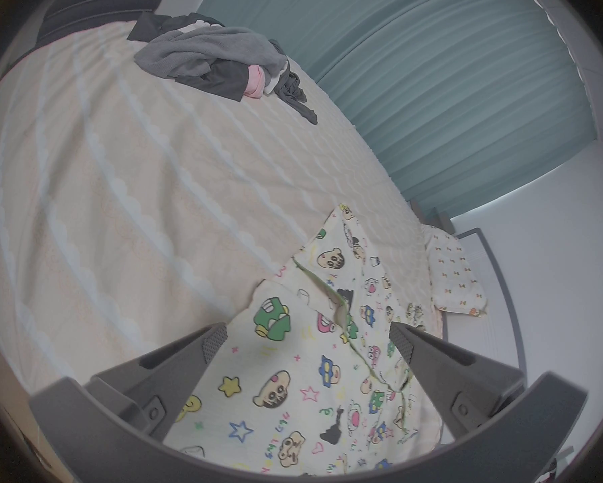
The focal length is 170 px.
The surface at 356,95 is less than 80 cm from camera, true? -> Nope
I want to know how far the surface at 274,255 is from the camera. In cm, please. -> Roughly 23.0 cm.
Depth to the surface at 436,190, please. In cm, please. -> Around 129.8 cm.
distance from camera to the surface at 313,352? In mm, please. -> Somewhere near 203 mm.
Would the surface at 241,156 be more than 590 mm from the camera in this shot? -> Nope
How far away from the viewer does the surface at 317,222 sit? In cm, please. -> Depth: 31.3 cm.
